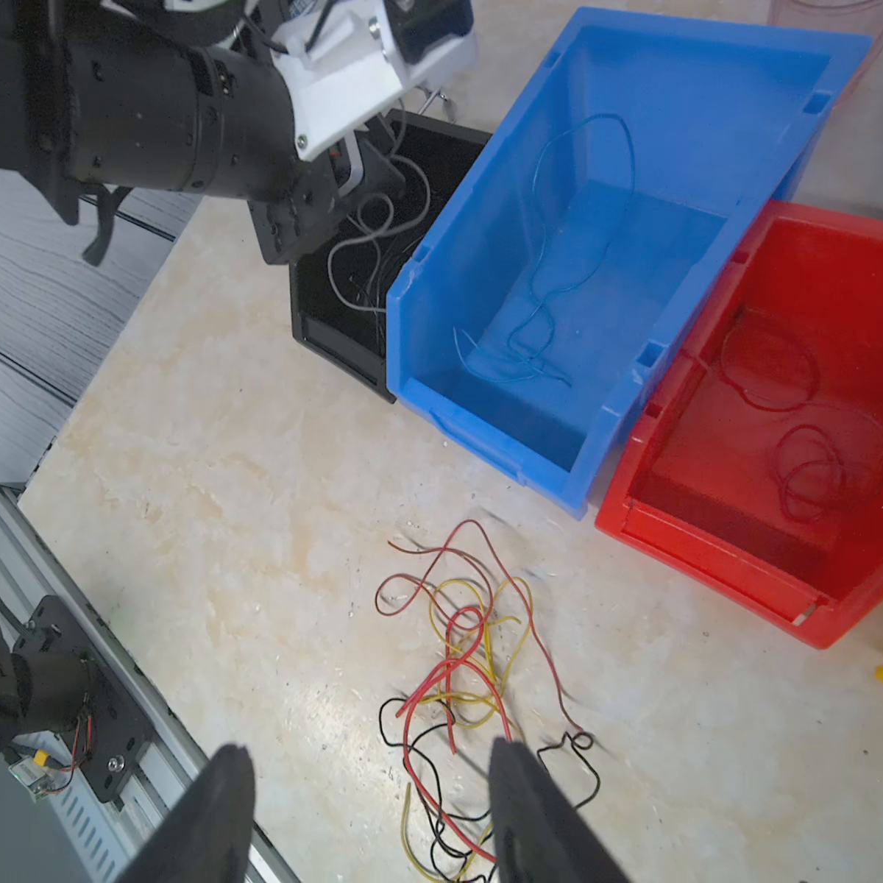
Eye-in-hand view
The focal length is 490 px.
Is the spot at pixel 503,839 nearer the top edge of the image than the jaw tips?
No.
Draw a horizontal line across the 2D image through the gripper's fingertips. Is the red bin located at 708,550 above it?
Yes.
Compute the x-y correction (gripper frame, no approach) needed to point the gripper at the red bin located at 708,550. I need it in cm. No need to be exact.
Right 18 centimeters, down 7 centimeters.
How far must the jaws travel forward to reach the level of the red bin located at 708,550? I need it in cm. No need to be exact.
Approximately 16 centimeters.
